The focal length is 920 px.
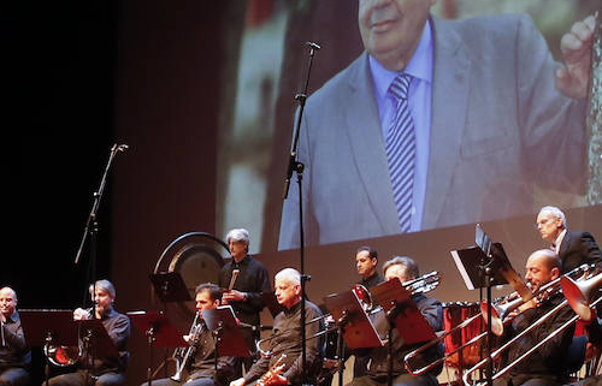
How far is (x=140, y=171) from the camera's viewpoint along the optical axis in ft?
40.3

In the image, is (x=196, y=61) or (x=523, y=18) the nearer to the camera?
(x=523, y=18)

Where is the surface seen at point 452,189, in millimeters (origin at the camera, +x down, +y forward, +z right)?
(-31, 8216, 1332)

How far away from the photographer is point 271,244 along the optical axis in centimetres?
1011

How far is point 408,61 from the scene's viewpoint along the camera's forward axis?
869 cm

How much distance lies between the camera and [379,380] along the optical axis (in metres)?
6.56

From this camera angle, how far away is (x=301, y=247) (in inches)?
181

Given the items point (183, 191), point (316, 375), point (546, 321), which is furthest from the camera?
point (183, 191)

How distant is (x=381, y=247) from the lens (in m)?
8.76

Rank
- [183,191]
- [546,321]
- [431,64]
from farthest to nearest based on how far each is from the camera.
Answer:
[183,191], [431,64], [546,321]

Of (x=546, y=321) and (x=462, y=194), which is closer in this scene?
(x=546, y=321)

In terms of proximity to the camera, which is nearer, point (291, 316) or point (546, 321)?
point (546, 321)

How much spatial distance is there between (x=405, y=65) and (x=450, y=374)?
2.89 m

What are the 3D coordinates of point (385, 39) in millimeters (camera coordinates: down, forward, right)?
(-1483, 8949, 815)

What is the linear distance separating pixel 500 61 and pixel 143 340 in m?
6.33

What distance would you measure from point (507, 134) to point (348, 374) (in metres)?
3.02

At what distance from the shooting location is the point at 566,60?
24.4 ft

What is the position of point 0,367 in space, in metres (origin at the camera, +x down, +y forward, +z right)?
(1.76, 9.19, -3.03)

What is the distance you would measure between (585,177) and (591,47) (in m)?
1.01

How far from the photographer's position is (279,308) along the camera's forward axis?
25.9ft

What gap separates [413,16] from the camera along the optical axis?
8.71m

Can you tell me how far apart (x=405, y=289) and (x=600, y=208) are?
267cm

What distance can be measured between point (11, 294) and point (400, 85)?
439cm
